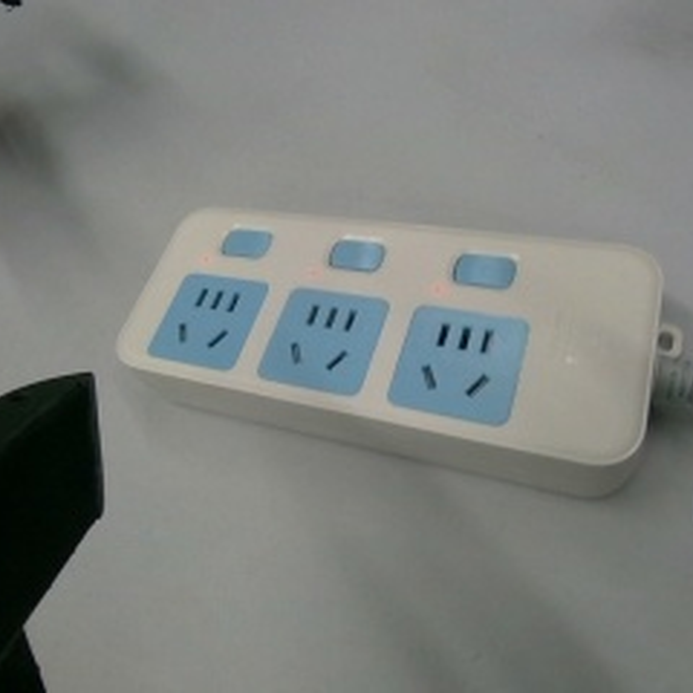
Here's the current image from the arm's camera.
Let me know the depth of the power strip at (x=399, y=347). No need to be exact. Don't use digits.
Answer: One hundred eighty-five millimetres
Can I get the width of the power strip at (x=399, y=347)? No need to be exact. Don't use digits.
Answer: Seventy-four millimetres
Sanity check: how long is the power strip at (x=399, y=347) really? No need to be exact. Don't use digits.
Answer: One hundred sixty-five millimetres
